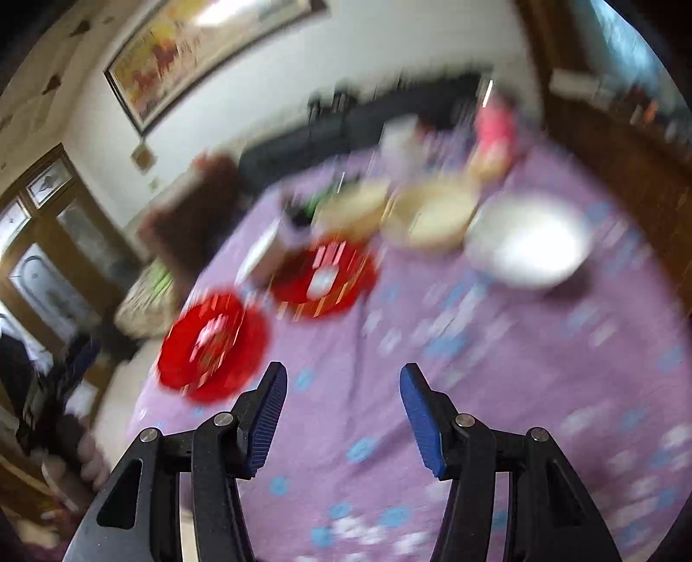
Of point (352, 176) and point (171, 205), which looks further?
point (171, 205)

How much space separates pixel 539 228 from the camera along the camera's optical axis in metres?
0.279

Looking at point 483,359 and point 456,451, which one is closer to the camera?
point 456,451

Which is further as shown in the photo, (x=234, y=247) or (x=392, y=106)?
(x=392, y=106)

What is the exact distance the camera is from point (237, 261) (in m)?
0.575

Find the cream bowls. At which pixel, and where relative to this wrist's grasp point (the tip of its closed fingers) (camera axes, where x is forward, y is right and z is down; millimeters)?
[432, 216], offset (278, 149, -172)

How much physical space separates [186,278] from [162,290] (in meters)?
0.508

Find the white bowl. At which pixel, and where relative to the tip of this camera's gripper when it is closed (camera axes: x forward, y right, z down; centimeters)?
[527,247], offset (16.6, 25.3, -10.7)

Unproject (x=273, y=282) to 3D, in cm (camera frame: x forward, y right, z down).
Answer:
(42.8, -11.4, -2.5)

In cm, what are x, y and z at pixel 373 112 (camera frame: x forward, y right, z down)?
(123.2, 17.5, -105.3)

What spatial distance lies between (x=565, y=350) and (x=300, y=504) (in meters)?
0.307

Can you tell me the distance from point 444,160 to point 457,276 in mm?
370

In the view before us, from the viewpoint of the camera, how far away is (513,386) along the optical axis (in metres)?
0.203

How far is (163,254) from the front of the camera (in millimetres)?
1247

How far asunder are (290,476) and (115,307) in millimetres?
3296

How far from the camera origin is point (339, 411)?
10.27 inches

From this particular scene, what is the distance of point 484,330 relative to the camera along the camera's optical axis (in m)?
0.254

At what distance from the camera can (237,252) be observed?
0.610 metres

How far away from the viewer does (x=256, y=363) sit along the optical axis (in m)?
0.350
